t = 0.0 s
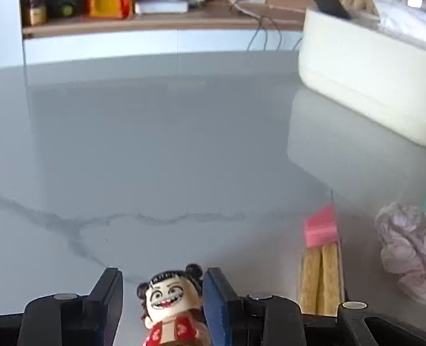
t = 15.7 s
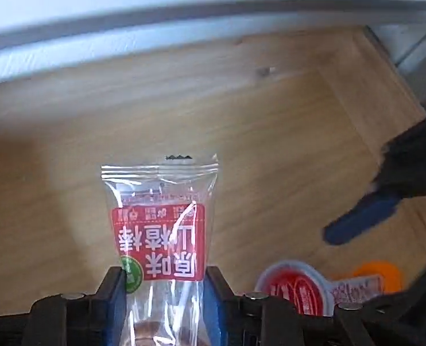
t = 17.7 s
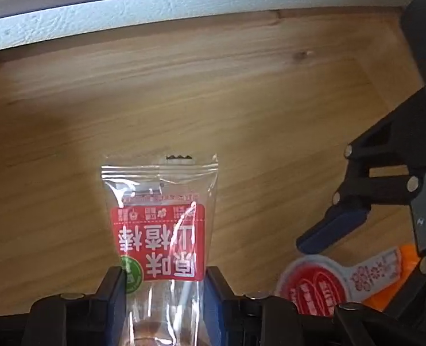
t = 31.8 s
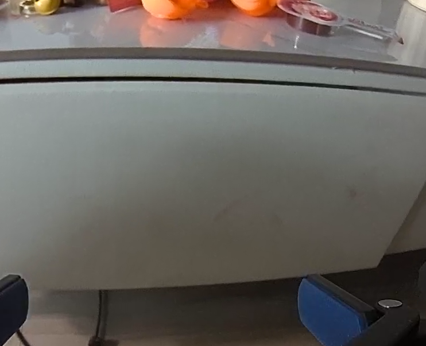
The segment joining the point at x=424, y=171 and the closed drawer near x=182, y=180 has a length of 23.5 centimetres.
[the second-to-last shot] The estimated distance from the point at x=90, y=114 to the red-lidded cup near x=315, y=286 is 17.0 centimetres.
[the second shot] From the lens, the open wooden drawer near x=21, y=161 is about 23.5 centimetres away.
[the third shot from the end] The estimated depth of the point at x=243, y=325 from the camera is 10.4 centimetres.
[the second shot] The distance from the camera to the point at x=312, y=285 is 26.2 centimetres.
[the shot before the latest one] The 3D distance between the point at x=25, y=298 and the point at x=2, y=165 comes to 7.4 centimetres.
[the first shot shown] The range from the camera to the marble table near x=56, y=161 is 32.6 centimetres.
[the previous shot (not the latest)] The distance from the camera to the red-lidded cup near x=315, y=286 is 24.8 centimetres.
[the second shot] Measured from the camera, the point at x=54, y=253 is 22.3 centimetres away.
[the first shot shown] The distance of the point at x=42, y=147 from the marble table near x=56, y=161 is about 2.9 centimetres.
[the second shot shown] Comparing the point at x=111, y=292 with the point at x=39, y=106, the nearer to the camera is the point at x=111, y=292.
